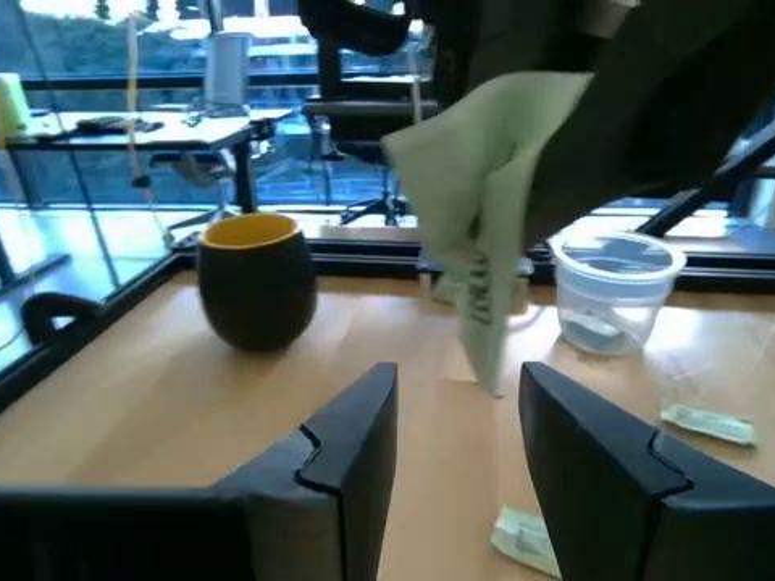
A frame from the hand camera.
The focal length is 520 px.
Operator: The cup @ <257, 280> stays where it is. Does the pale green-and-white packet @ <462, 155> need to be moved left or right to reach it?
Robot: Left
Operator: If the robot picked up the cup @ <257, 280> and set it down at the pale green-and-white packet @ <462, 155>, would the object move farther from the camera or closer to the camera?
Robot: Closer
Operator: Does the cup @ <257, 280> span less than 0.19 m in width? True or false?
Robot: True
